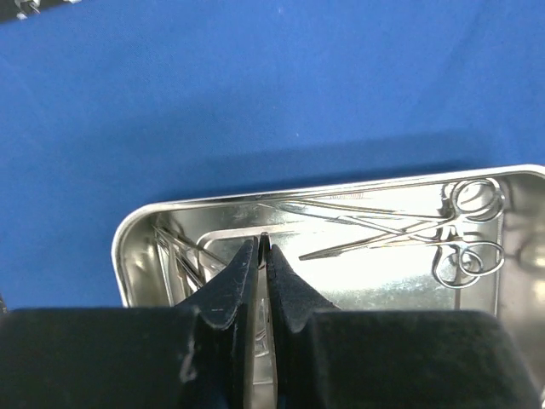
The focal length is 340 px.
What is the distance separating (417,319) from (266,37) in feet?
0.619

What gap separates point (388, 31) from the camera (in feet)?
0.609

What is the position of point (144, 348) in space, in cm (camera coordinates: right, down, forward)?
(-1.2, 1.3, 3.1)

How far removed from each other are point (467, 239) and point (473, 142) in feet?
0.202

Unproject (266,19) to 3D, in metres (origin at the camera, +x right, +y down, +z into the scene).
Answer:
(0.000, -0.105, 0.186)

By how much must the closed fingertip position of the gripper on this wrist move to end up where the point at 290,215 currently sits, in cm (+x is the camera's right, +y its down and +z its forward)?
(1.7, -1.4, 6.2)

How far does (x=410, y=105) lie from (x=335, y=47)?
0.056m

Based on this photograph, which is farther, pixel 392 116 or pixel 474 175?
pixel 392 116

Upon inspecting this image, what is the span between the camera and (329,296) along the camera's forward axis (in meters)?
0.225

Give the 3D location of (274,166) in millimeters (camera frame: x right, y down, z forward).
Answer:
(5, -25, 205)

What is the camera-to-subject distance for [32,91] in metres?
0.197

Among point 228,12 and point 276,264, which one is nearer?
point 276,264

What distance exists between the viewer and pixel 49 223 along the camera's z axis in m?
0.215

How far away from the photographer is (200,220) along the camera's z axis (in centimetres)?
21.3

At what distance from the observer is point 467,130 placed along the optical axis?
198 millimetres

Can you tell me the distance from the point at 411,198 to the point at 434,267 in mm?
51

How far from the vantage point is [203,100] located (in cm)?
19.7

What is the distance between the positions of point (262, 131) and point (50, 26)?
5.32 inches

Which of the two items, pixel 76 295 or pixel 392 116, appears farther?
pixel 76 295

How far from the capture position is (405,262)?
0.218m

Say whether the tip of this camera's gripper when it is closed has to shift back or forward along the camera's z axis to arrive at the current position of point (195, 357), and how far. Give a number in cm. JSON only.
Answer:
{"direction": "back", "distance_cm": 11.3}

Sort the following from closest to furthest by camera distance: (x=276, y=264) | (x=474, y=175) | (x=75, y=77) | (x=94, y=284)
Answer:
1. (x=276, y=264)
2. (x=474, y=175)
3. (x=75, y=77)
4. (x=94, y=284)

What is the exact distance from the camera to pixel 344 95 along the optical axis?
0.638 ft

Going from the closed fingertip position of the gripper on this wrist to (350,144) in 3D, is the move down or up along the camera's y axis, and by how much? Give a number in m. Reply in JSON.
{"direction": "up", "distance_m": 0.056}

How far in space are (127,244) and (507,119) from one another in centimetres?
23.2

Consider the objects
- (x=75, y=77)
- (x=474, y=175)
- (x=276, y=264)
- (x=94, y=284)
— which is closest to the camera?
(x=276, y=264)

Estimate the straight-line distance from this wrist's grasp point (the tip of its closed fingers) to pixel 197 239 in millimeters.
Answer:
79
